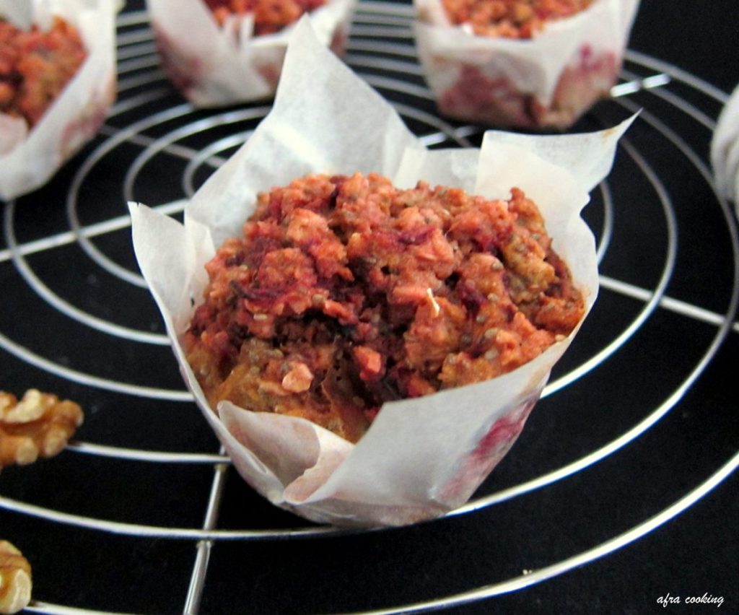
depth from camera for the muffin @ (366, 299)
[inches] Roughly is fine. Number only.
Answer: 7
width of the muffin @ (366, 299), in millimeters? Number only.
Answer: 62
